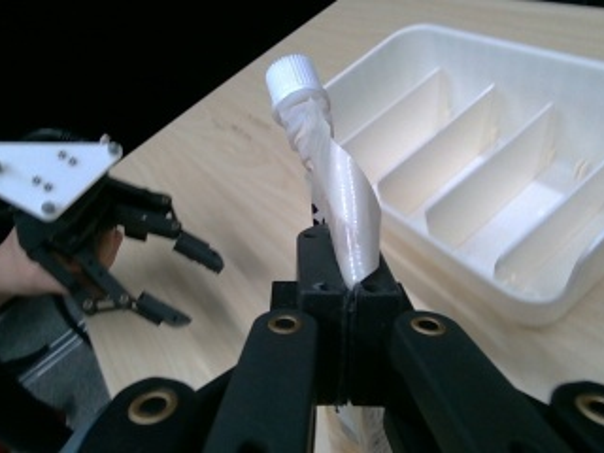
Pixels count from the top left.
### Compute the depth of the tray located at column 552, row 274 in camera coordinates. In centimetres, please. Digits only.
27.6

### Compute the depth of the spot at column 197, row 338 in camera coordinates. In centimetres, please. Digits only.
34.5

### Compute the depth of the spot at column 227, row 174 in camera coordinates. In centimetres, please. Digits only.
47.0

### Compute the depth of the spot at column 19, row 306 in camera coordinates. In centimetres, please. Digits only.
147.0

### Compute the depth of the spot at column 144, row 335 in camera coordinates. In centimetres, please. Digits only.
36.8

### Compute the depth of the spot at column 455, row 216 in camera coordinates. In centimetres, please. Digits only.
28.8

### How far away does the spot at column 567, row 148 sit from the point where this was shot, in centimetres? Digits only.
30.3

